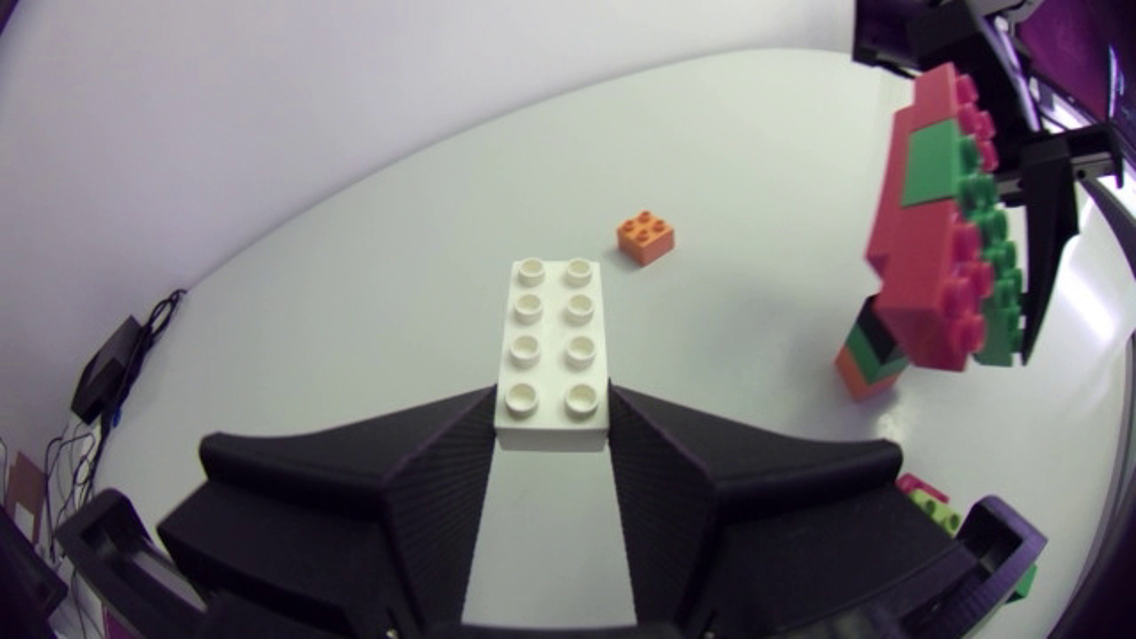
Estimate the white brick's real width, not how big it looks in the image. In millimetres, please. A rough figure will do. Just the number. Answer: 31
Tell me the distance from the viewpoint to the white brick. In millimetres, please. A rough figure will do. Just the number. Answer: 119
